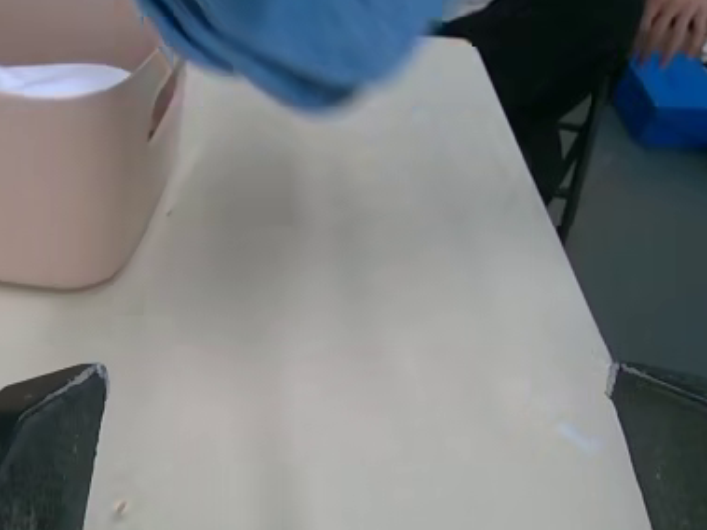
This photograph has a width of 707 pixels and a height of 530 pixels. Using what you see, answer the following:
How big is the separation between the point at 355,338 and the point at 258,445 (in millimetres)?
74

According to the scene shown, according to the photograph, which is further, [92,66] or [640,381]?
[92,66]

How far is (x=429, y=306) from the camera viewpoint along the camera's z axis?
34.8cm

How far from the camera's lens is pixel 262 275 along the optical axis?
0.35 m

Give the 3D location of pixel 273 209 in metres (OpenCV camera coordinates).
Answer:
(-0.044, -0.030, 0.399)

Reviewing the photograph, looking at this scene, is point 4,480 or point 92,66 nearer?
point 4,480

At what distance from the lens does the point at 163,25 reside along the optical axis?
0.21m

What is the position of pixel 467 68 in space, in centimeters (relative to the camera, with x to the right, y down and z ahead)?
(8.7, -15.3, 59.2)

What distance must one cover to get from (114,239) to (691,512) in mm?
282

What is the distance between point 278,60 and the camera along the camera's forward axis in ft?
0.72

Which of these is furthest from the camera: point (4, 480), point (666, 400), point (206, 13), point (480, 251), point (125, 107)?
point (480, 251)

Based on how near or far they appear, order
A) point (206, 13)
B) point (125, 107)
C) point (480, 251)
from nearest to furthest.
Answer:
1. point (206, 13)
2. point (125, 107)
3. point (480, 251)

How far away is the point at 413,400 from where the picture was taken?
0.30 metres

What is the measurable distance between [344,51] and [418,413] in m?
0.14

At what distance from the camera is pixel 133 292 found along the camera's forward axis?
0.33m

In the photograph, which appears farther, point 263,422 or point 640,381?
point 263,422

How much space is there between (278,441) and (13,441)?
0.689 ft

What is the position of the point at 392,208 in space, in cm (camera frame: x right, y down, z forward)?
(2.1, -3.1, 41.5)

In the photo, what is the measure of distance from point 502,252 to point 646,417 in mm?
305

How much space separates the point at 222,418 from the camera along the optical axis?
276 millimetres

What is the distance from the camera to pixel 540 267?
1.268ft

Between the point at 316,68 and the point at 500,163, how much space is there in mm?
273

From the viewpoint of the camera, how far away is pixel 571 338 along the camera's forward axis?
34.3cm
